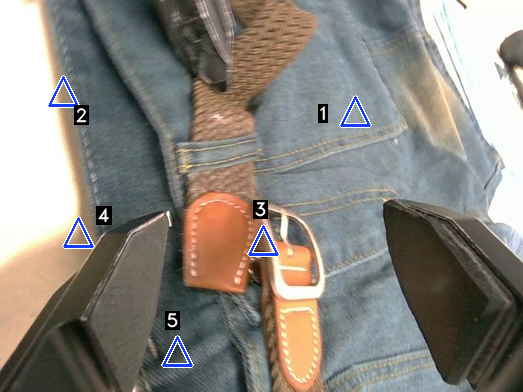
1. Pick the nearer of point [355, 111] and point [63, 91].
point [63, 91]
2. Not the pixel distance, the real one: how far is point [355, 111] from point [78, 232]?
17.7 centimeters
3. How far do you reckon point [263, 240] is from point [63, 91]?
8.9 centimeters
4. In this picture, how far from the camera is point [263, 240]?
11.7 centimeters
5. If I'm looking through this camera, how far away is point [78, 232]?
10.5 centimeters
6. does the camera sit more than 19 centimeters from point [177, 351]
no
